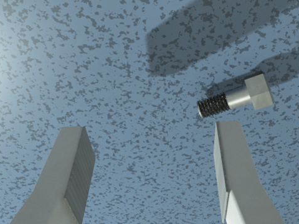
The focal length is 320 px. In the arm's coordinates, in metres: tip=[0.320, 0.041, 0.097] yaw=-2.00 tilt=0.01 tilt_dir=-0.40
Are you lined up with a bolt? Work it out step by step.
Bolt: at (239, 96)
Going straight down, the gripper lands at: (155, 94)
Gap right in the image ≈ 0.033 m
Gap up in the image ≈ 0.005 m
Image right, in the arm's axes = (cos(yaw), sin(yaw)) = (cos(-2.00), sin(-2.00)) = (-0.416, -0.909)
Image up, in the arm's axes = (-sin(yaw), cos(yaw)) = (0.909, -0.416)
Move = gap right · image right + gap up · image up = 0.033 · (-0.416, -0.909) + 0.005 · (0.909, -0.416) = (-0.009, -0.032) m
Goal = tip + move = (0.320, 0.041) + (-0.009, -0.032) = (0.311, 0.009) m
Length of the move = √((-0.009)² + (-0.032)²) = 0.033 m
Lined up (within 0.02 m)? 0.033 ≥ 0.02, so no
